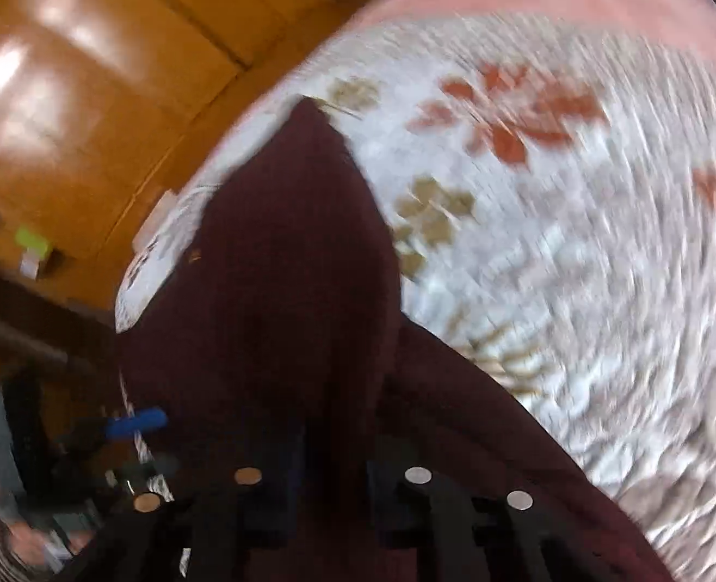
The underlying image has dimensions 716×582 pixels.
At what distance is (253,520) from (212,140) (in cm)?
162.0

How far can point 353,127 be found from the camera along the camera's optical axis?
1.024 feet

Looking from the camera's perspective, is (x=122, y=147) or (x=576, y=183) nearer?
(x=576, y=183)

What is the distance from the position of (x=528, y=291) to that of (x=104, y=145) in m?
1.603

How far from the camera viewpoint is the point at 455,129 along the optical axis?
242mm

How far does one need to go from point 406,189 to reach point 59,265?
5.485 ft

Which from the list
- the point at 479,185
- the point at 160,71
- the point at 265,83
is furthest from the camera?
the point at 265,83

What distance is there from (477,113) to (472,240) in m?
0.134

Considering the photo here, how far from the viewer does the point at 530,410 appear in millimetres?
135

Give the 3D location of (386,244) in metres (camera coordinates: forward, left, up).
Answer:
(0.215, -0.018, 0.030)

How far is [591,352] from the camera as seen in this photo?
13.1 centimetres

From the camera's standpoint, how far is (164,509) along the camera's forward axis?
55 millimetres

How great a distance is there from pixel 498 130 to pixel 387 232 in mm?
125

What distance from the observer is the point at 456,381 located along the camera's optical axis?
0.151 meters

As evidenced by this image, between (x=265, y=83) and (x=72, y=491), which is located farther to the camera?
(x=265, y=83)

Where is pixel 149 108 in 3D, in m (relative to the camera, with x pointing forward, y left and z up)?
(1.103, 0.886, 0.842)

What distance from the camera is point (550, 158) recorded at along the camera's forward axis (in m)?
0.189

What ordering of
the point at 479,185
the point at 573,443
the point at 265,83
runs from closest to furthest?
1. the point at 573,443
2. the point at 479,185
3. the point at 265,83

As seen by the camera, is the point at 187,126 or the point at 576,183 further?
the point at 187,126

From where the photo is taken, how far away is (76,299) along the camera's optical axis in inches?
49.37

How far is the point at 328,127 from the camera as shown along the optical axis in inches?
13.14

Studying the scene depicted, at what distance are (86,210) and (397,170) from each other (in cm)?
151.3

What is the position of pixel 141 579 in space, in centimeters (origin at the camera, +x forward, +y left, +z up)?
(3.3, 3.9, -5.2)
